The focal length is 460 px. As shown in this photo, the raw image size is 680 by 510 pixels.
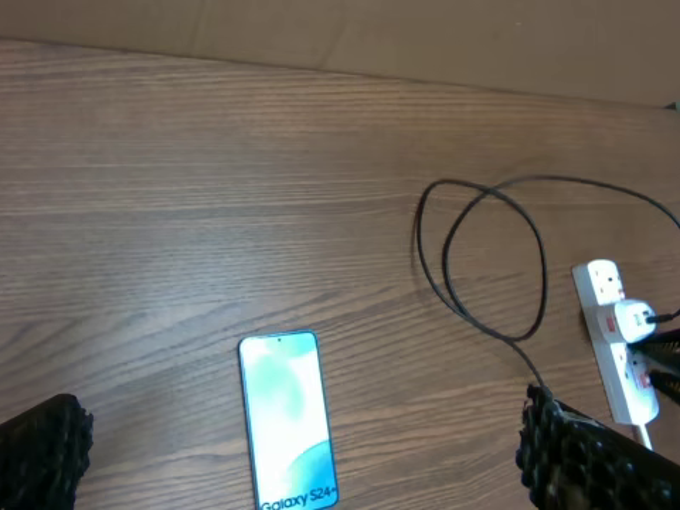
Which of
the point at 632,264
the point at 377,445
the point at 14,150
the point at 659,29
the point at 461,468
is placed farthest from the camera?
the point at 632,264

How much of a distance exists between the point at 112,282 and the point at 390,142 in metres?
0.34

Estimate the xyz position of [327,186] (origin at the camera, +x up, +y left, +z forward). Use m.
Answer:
(0.074, 0.014, 0.500)

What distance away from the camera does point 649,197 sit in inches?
29.83

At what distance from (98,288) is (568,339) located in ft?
1.80

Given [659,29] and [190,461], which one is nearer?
[190,461]

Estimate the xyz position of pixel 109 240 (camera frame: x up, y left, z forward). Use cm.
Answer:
(1.3, 20.1, 38.9)

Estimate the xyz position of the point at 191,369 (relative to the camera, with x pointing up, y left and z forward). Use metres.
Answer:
(-0.100, 0.130, 0.395)

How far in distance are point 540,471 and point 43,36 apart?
1.623 ft

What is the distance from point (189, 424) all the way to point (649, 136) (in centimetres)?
84.5

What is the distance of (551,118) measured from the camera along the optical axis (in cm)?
70.0

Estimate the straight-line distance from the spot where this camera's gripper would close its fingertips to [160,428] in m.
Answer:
0.33

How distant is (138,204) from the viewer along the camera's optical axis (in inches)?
16.04

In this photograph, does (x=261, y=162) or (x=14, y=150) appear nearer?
(x=14, y=150)

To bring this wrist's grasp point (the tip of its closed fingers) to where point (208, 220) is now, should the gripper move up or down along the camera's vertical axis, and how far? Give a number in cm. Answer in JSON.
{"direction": "up", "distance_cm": 6.7}

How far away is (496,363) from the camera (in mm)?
543

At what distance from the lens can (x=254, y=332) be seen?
0.43 metres

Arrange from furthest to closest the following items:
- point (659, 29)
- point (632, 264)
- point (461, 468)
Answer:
1. point (632, 264)
2. point (659, 29)
3. point (461, 468)

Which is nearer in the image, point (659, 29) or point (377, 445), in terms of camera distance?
point (377, 445)

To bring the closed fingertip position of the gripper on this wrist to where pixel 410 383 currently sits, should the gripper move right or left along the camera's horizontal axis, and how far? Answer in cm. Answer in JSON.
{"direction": "right", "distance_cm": 8.0}

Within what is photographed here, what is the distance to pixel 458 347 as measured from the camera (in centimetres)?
52.4

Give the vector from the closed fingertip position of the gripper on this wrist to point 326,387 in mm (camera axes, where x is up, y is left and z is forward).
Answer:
(-94, 6, 349)

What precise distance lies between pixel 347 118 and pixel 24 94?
32.3cm

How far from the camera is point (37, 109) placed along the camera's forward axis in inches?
15.27

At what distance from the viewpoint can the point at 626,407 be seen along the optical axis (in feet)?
1.94

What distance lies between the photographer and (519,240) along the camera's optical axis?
0.61 m

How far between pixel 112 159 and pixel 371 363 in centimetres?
31.8
